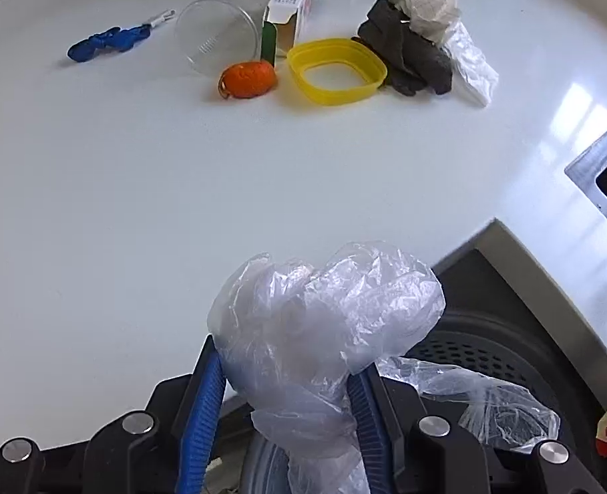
> Is the camera closer to the white countertop @ (85, 211) than to the dark cloth @ (409, 54)? (yes/no)
Yes.
> The surface at (139, 330) is how far from the dark cloth @ (409, 54)? Give it in cm. Number only.
27.5
> How much more distant from the viewpoint is the surface at (40, 29) than the small carton @ (288, 7)? Give it in cm. Number only.
8.8
> If you measured from the camera, would the yellow lid @ (336, 71) or the surface at (139, 330) be closer?
surface at (139, 330)
> Along the viewing direction, how far away is the surface at (353, 212)? Give it in cm. Number only.
24.4
